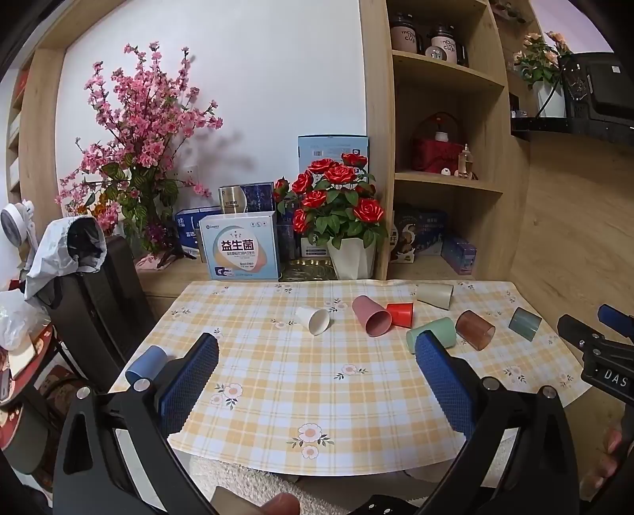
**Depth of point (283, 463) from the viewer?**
28.0 centimetres

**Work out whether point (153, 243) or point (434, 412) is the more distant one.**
point (153, 243)

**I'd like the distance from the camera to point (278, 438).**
32.3 centimetres

